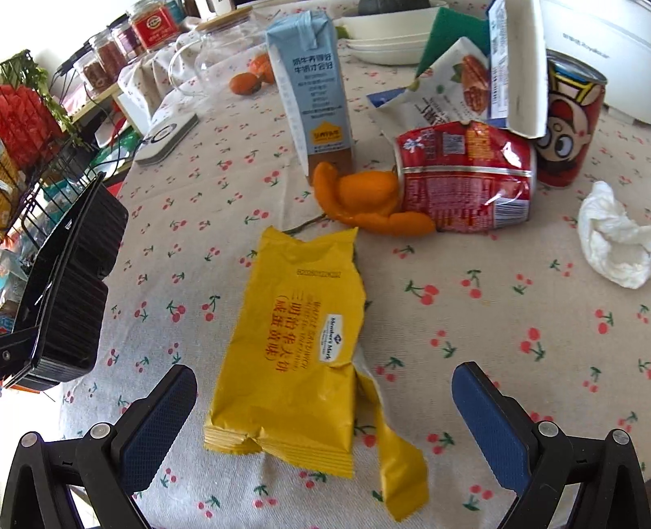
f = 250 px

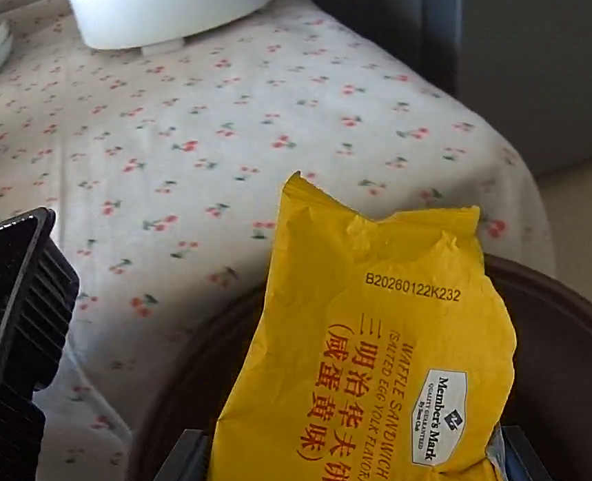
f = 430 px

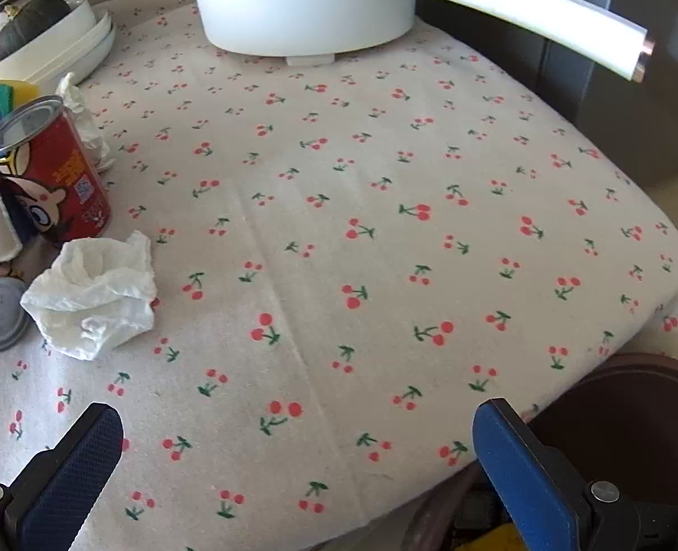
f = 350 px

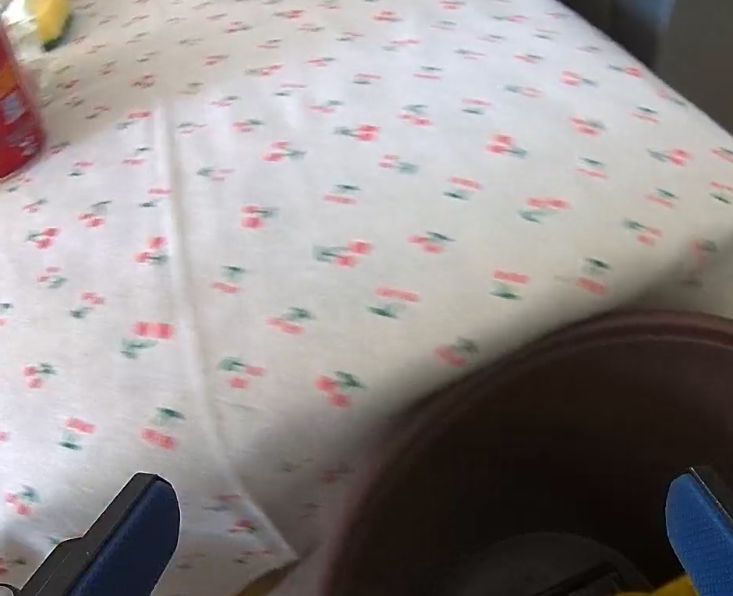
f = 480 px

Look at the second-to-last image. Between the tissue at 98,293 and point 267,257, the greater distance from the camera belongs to point 267,257.
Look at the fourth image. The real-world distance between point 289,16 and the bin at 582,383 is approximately 29 cm.
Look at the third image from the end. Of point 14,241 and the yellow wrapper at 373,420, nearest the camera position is the yellow wrapper at 373,420.
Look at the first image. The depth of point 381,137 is 23 cm.
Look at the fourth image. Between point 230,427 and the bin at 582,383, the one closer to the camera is point 230,427.
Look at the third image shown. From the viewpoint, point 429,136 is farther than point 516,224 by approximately 5 cm.
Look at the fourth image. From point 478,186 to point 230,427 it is 13 cm.
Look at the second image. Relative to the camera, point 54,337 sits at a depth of 15 cm.
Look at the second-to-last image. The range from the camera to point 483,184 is 23 cm.
